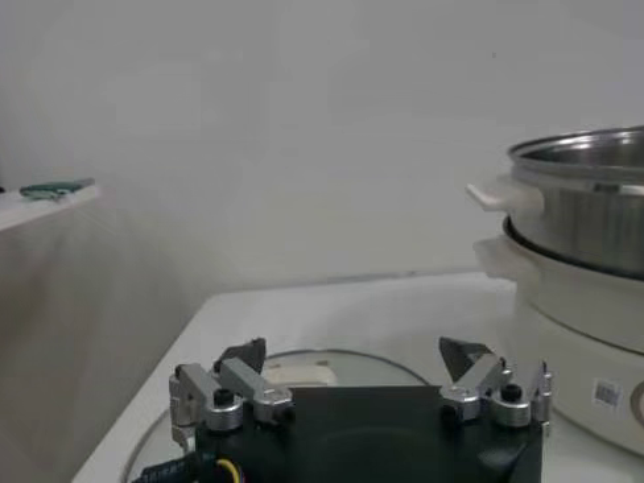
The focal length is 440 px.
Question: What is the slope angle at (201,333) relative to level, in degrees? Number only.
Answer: 0

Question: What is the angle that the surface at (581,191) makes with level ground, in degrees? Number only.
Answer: 85

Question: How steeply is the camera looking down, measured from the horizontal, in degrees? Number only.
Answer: 17

